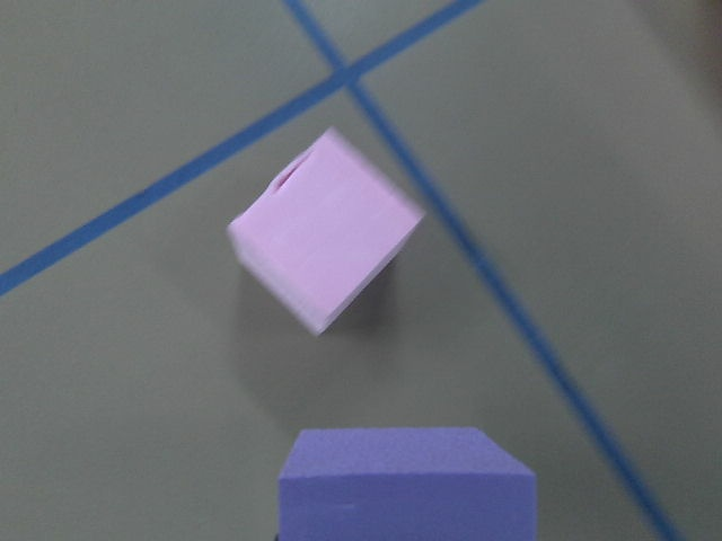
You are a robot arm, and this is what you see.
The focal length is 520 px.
Judging from the image, how far is the spot at pixel (715, 457) from the spot at pixel (470, 197)? Report lengths in mm. A rough figure will do. Write numbers in words.
two hundred four millimetres
Find the distance between the spot at pixel (143, 436) and the camera. Report lengths in mm. A rough figure will do. Write numbers in words.
two hundred sixty-two millimetres
How far is the spot at pixel (143, 436) to the spot at pixel (653, 347)? Report lengths in mm. A rough figure will do. Write numbers in words.
two hundred eighty-five millimetres
What's the camera depth reading for the spot at pixel (18, 83)? Report lengths in mm. A rough figure will do. Write numbers in words.
two hundred eighty-seven millimetres
Can you measure the spot at pixel (18, 83) to the spot at pixel (12, 263)? Report lengths in mm. A rough figure will do. Write numbers in words.
one hundred one millimetres
Who's closer to the camera, the spot at pixel (12, 263) or the spot at pixel (630, 45)?
the spot at pixel (12, 263)
Estimate the camera's range to the spot at pixel (653, 347). Report lengths in mm. A rough figure will do. Write numbers in words.
three hundred four millimetres
